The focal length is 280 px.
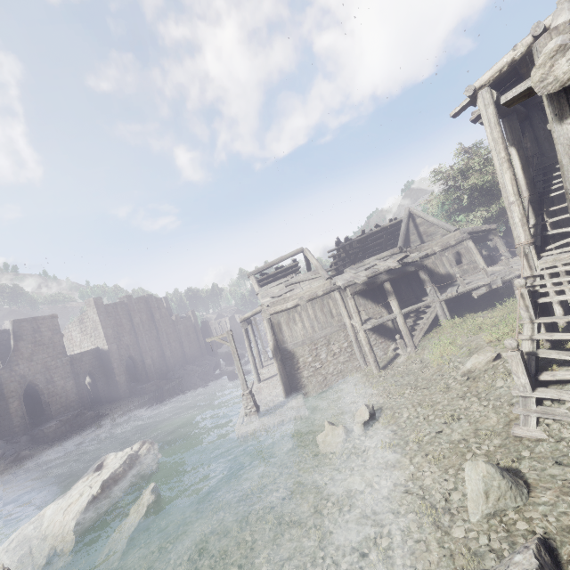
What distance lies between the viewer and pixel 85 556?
33.1 feet

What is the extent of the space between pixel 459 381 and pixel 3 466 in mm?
29482

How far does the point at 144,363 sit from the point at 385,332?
111 feet

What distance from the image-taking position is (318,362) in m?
18.1

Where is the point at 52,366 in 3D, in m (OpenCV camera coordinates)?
(-22.63, 7.95, 27.80)

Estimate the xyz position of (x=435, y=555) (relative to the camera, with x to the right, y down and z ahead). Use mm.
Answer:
(2771, 4961, 5230)

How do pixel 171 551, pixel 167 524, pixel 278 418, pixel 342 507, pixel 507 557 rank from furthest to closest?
1. pixel 278 418
2. pixel 167 524
3. pixel 171 551
4. pixel 342 507
5. pixel 507 557

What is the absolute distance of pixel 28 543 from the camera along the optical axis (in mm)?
10195

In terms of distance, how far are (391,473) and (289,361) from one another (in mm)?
10604

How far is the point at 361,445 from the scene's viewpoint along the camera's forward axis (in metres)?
9.89

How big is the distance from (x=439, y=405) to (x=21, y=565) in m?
15.0

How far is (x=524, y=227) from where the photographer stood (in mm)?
8906

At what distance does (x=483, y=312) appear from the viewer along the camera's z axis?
16.8 m

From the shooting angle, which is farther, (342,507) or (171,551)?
(171,551)

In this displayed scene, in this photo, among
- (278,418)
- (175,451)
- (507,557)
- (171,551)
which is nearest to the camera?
(507,557)

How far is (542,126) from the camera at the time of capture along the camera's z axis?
37.6 feet

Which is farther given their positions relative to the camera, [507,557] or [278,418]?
[278,418]

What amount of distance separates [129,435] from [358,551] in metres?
22.6

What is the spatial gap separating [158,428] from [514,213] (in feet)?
85.6

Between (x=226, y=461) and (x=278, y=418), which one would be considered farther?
(x=278, y=418)

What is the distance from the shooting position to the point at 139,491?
40.1 ft

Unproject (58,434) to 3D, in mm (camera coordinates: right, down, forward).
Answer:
(-19386, 12759, 24375)

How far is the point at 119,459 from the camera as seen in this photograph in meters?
14.2
